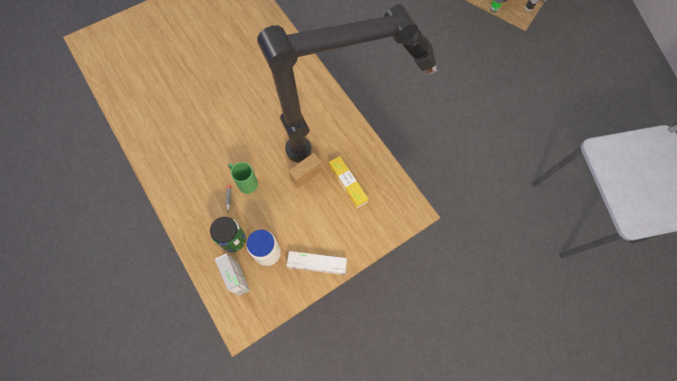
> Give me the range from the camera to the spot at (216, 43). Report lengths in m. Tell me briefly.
The distance between the lens and the spot at (216, 43) is 1.60 meters.
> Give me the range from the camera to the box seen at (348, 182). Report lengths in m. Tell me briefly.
The distance between the lens and the box seen at (348, 182) is 1.38 meters.
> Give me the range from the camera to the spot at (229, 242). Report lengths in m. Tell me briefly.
The distance between the lens and the spot at (229, 242) is 1.21 meters.
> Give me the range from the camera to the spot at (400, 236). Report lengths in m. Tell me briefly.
The distance between the lens and the spot at (400, 236) is 1.36 meters.
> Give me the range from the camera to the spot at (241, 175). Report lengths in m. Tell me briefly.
The distance between the lens and the spot at (241, 175) is 1.39 meters.
